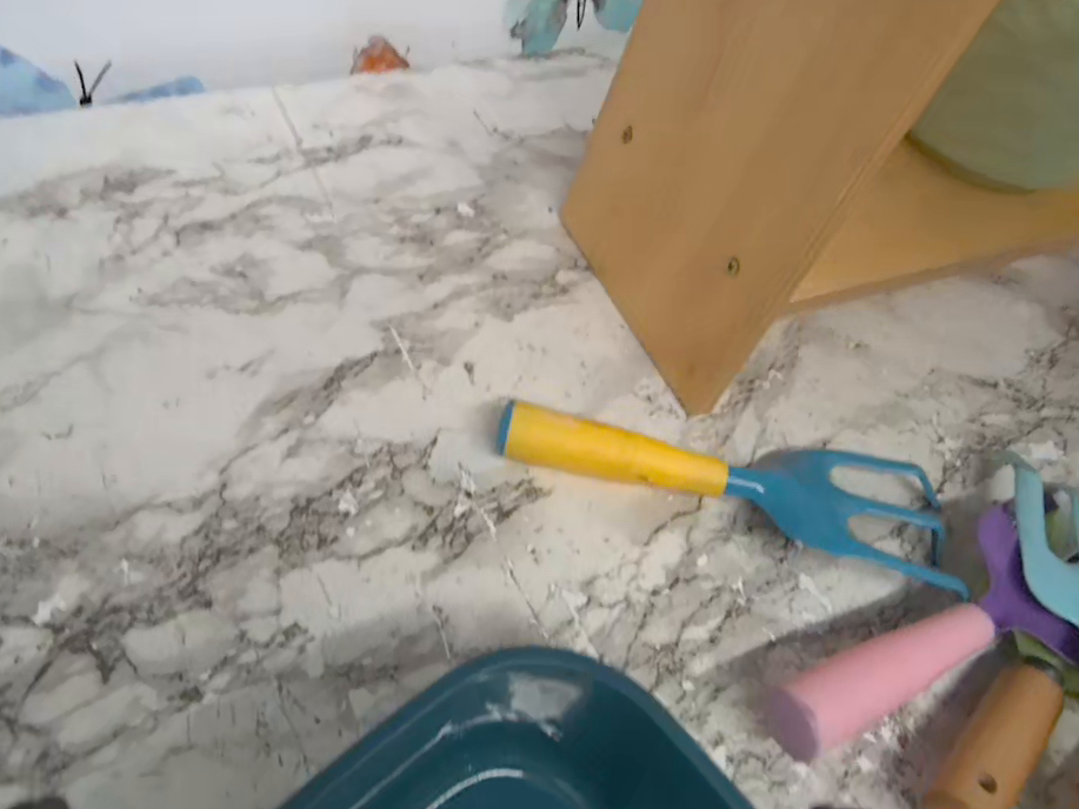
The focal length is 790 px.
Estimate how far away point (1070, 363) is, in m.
0.449
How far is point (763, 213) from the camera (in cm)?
33.6
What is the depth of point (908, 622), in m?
0.342
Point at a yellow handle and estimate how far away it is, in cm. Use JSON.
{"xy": [552, 439], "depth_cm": 34.9}
